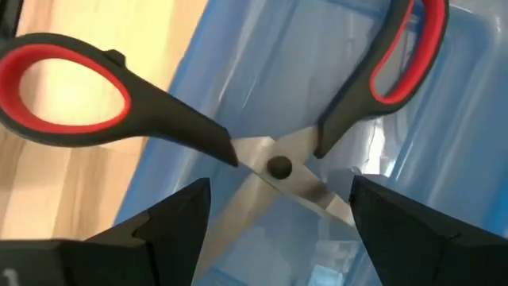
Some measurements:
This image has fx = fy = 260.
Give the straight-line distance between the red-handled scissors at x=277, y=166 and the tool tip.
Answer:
1.1cm
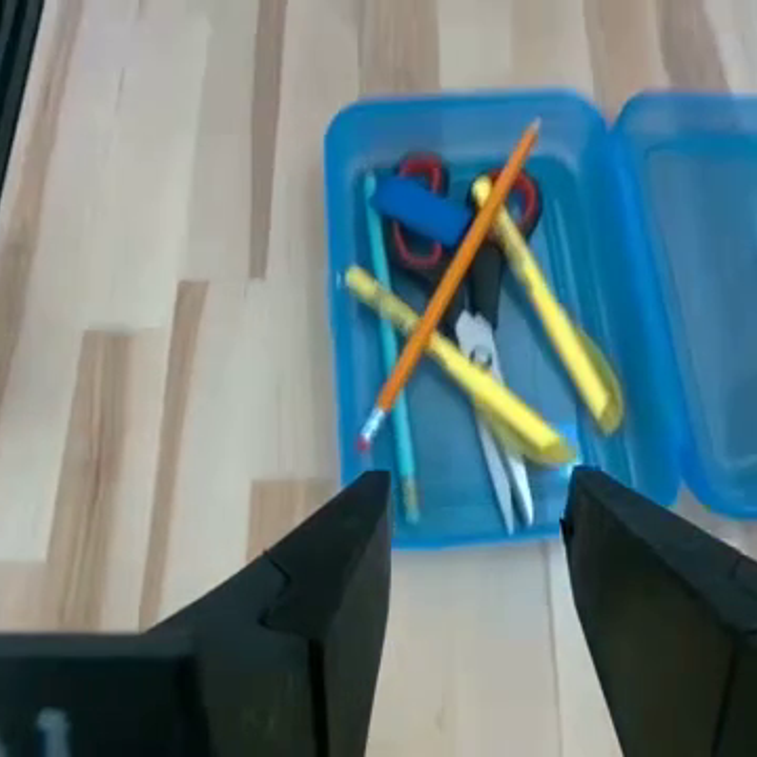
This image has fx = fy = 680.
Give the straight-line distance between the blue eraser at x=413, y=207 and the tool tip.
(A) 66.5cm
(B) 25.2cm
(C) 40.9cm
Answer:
(B)
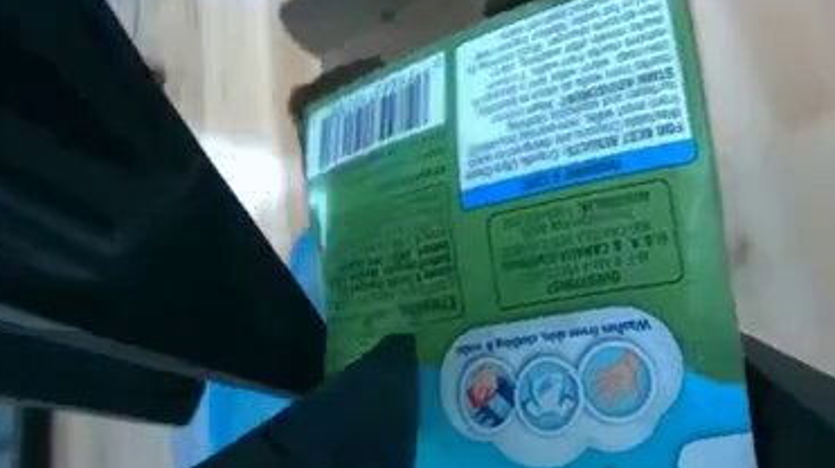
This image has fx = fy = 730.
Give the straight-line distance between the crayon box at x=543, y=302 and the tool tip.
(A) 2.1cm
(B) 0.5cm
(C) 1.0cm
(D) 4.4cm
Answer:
(A)
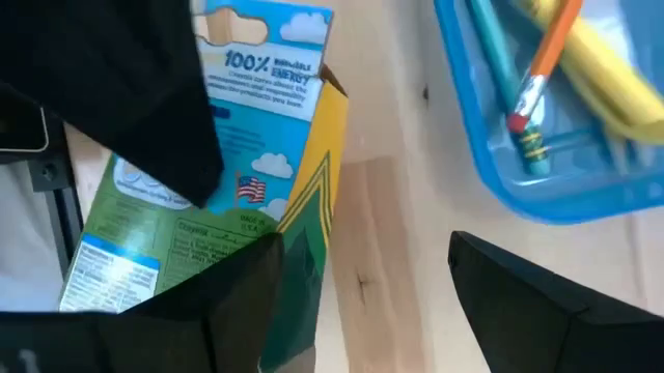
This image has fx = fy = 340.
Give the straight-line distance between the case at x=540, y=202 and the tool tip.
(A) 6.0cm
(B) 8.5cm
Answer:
(B)
